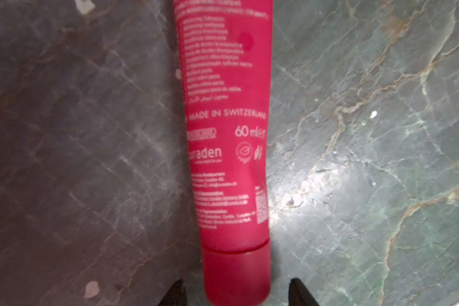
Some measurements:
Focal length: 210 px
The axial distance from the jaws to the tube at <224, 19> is 2.6 centimetres.
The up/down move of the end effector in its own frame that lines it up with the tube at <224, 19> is 10.0 centimetres up.
